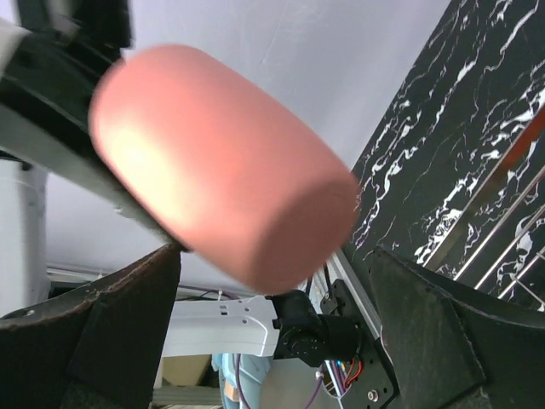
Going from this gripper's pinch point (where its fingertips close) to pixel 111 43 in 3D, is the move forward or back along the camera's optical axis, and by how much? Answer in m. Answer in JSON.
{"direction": "forward", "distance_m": 0.086}

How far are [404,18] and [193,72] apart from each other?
52.2cm

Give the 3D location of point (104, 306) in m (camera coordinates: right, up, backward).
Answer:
(-0.044, -0.025, -0.084)

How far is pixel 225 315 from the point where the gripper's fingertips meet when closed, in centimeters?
28.9

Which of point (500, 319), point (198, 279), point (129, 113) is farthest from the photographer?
point (198, 279)

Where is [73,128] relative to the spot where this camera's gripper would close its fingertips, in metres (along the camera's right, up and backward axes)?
(-0.107, 0.062, -0.028)

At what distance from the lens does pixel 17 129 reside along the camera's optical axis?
0.537 feet

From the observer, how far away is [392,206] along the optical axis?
502 millimetres

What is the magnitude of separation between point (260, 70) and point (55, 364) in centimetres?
55.0

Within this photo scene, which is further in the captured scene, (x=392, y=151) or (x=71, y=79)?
(x=392, y=151)

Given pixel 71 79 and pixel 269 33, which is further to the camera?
pixel 269 33

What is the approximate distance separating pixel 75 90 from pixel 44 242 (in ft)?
0.72

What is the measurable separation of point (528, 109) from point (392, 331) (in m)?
0.36

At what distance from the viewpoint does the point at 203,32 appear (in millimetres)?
504

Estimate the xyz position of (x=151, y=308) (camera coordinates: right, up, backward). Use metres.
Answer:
(-0.043, -0.035, -0.115)

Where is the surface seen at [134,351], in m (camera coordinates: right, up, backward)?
(-0.044, -0.044, -0.102)

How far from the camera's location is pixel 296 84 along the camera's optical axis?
573 millimetres

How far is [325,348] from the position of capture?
1.452 ft

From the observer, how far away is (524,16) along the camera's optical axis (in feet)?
1.25

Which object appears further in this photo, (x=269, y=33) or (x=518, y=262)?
(x=269, y=33)

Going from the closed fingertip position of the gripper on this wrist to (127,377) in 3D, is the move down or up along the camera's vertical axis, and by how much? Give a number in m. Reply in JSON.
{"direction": "down", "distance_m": 0.030}

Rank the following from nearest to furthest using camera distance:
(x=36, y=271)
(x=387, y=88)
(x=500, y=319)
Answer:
(x=500, y=319) < (x=36, y=271) < (x=387, y=88)

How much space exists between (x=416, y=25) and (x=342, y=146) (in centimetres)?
23.0

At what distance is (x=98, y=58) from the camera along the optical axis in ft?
0.60

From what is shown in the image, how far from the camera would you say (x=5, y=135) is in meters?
0.17

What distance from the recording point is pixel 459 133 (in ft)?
1.39
